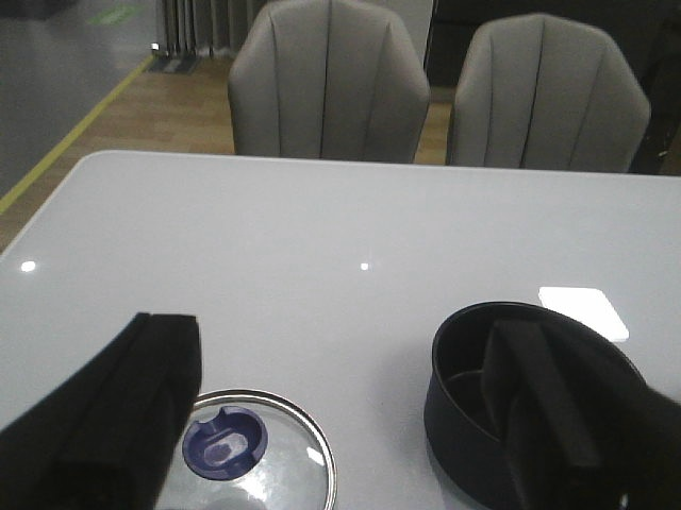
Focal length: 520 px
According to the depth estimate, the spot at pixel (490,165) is 138.4 cm from the camera.
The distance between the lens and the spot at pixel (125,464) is 7.0 cm.
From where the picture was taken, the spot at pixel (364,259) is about 68.0 cm away.
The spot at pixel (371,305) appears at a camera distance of 60.4 cm.
